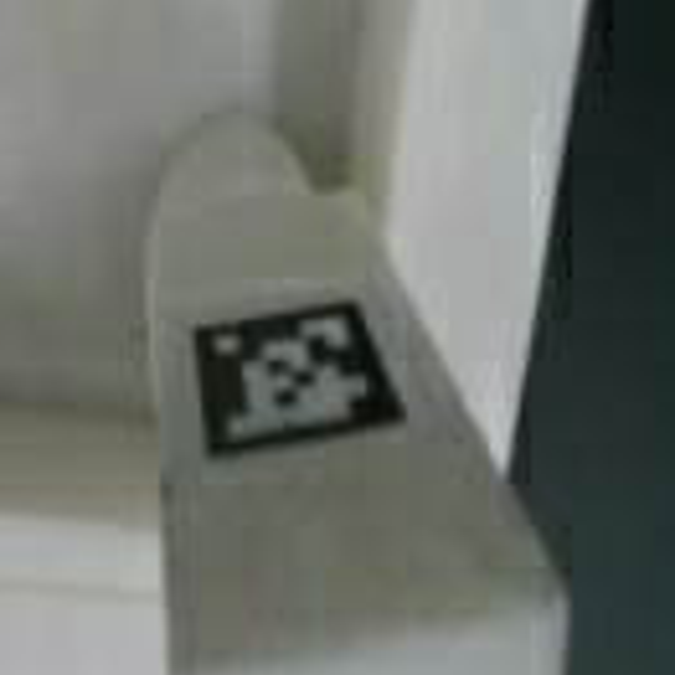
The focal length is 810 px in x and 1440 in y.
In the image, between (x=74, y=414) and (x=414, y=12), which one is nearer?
(x=414, y=12)

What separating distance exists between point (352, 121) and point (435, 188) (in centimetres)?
2.5

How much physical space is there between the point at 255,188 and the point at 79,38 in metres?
0.035

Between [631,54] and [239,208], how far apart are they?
0.088 meters

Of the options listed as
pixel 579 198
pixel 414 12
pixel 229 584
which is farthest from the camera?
pixel 579 198

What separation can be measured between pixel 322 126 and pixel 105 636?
6.4 cm

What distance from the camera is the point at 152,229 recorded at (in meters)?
0.143

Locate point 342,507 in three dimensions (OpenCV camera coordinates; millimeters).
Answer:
(0, 8, 71)

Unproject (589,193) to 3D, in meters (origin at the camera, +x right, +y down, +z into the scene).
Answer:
(0.050, -0.016, 0.170)

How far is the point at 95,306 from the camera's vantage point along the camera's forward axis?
145mm

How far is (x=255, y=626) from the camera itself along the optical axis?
0.202 ft

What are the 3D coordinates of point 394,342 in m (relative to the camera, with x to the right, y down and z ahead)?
(0.006, 0.000, 0.091)

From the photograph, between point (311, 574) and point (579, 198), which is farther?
point (579, 198)

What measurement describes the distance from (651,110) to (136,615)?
11.4cm

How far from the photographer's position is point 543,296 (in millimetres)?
172

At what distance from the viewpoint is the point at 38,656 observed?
12.7 cm

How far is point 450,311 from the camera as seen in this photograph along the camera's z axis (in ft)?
0.445

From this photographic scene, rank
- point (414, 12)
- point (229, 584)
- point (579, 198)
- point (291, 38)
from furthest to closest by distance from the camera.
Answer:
point (579, 198)
point (291, 38)
point (414, 12)
point (229, 584)

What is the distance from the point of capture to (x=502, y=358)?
0.140 m

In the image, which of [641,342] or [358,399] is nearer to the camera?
[358,399]

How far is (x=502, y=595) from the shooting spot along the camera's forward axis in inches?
2.53

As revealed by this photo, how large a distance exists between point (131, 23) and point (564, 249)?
3.54 inches

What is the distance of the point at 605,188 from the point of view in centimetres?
17.1
